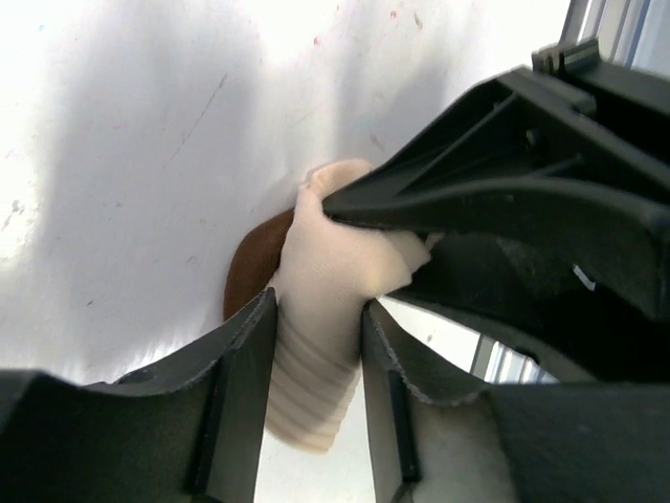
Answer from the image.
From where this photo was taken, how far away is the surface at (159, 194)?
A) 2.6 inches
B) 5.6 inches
B

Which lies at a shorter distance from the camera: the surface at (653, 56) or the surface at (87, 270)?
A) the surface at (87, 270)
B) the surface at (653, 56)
A

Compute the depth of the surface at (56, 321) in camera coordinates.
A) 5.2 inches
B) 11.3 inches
A

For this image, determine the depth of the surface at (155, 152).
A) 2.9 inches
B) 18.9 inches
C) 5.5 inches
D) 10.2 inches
C

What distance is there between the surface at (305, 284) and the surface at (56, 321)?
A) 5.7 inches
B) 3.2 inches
B

